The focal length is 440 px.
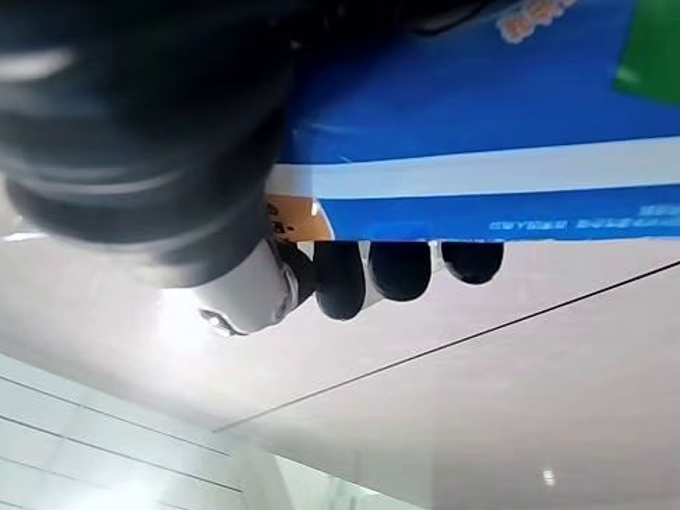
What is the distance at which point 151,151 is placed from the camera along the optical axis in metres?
0.062

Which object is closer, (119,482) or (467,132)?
(467,132)

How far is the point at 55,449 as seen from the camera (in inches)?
43.41

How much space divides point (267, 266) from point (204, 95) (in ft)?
0.147

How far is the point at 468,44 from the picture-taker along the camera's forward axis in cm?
7.9

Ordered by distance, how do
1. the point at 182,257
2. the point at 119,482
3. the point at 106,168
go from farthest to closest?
the point at 119,482 → the point at 182,257 → the point at 106,168

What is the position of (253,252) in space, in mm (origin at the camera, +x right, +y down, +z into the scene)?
(-18, -1, 92)

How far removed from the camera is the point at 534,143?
0.078m

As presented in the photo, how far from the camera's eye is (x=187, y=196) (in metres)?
0.071

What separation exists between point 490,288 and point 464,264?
528mm

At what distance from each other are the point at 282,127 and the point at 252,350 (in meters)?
0.866

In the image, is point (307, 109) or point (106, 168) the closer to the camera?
point (106, 168)

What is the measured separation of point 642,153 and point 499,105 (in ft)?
0.083

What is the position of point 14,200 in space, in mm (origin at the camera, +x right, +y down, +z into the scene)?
(-52, -9, 73)

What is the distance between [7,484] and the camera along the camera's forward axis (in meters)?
1.041

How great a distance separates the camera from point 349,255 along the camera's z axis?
0.444ft

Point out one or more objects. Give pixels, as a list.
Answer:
- tube (563, 109)

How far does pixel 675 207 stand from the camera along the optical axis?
0.079 m
